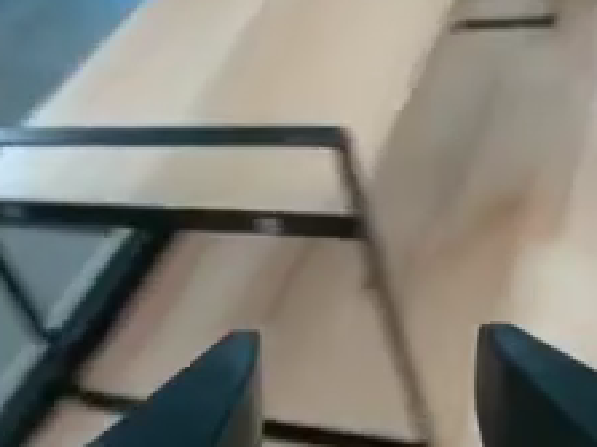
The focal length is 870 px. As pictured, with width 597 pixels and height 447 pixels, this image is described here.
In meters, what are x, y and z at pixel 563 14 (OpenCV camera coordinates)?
(0.205, -0.162, 0.672)

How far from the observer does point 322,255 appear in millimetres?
528

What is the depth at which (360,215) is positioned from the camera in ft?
1.02

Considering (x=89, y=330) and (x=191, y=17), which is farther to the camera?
(x=89, y=330)

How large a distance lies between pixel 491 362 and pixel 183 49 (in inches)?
14.88

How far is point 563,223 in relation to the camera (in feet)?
1.63

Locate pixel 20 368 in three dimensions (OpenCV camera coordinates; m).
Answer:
(-0.159, 0.083, 0.493)

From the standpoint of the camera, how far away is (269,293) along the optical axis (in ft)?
1.69

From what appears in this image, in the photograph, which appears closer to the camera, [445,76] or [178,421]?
[178,421]

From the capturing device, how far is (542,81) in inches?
24.09

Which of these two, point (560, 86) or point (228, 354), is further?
point (560, 86)

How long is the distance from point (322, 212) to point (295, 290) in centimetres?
20.0

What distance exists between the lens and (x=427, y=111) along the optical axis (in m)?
0.62

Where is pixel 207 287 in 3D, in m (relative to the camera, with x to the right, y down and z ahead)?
(-0.056, 0.039, 0.531)

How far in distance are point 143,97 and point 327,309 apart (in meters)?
0.16

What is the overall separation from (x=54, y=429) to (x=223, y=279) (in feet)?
0.43

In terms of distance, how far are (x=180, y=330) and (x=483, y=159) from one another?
22.1 cm

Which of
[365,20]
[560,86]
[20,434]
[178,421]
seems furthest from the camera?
[560,86]

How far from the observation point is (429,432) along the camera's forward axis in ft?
1.30

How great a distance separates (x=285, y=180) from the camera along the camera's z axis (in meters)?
0.34

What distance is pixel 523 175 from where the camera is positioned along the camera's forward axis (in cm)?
54.0

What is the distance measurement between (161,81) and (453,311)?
195 millimetres

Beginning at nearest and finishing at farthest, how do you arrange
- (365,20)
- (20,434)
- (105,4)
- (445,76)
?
(365,20), (20,434), (445,76), (105,4)
